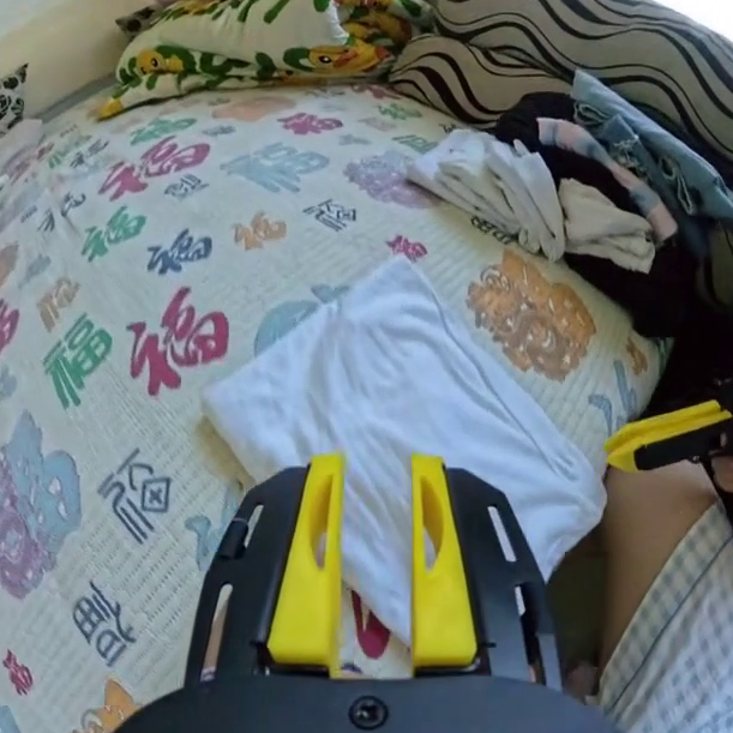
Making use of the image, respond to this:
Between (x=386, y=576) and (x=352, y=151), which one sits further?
(x=352, y=151)

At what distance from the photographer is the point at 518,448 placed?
0.300 meters

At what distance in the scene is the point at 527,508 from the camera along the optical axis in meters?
0.268

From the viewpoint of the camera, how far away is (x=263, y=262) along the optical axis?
384 millimetres

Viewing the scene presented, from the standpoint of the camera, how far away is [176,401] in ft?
0.963

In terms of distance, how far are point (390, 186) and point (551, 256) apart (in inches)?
10.27

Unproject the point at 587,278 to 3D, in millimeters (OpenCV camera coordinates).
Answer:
(338, -154, 460)

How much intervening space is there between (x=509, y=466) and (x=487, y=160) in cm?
41.4

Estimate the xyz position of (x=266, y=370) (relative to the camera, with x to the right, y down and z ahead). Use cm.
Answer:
(-9.2, 0.1, 30.5)

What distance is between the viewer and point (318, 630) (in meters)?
0.054

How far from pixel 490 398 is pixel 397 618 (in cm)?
22.0

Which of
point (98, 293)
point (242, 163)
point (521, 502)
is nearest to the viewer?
point (521, 502)

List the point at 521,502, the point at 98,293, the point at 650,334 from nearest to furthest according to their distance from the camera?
the point at 521,502, the point at 98,293, the point at 650,334

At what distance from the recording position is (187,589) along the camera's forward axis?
21.6 cm

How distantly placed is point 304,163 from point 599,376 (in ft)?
1.749

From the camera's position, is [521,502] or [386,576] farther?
[521,502]

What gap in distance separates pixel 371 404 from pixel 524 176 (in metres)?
0.373

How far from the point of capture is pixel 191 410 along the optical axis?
0.290 metres

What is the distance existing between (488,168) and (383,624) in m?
0.564

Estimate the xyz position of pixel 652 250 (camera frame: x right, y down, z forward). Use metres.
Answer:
(0.392, -0.192, 0.366)

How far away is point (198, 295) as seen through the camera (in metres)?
0.354

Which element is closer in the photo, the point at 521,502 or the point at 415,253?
the point at 521,502

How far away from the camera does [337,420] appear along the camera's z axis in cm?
29.4
